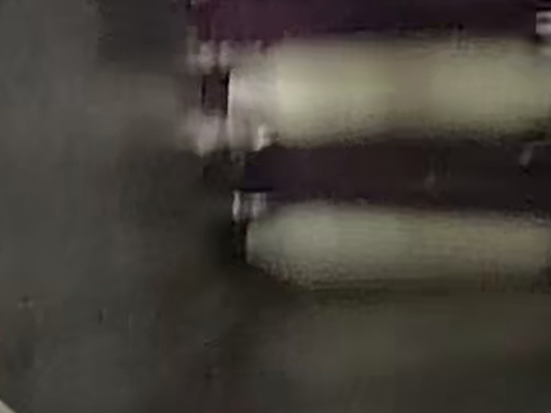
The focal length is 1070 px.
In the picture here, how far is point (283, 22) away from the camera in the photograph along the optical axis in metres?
1.103

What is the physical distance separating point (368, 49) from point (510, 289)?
304 mm

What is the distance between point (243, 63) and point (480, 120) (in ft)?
0.855

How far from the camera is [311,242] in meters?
1.146

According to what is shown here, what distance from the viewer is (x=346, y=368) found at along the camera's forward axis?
116.8 centimetres

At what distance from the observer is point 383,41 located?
1114 millimetres

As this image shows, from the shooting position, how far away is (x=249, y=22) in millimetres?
1105

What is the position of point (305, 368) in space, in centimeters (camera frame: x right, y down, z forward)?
(3.3, 17.4, 116.5)

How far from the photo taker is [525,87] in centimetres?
111.5

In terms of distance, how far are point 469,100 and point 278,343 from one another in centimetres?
33.0

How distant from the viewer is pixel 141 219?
977 mm

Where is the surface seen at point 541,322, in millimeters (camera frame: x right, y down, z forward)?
(290, 127, 1159)

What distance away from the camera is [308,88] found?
112.8 centimetres

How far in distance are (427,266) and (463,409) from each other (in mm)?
165

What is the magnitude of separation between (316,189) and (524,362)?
299 millimetres

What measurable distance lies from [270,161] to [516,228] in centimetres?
27.6

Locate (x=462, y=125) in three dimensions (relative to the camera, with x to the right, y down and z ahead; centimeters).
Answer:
(19.9, -8.7, 113.2)

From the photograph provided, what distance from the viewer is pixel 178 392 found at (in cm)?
102.9
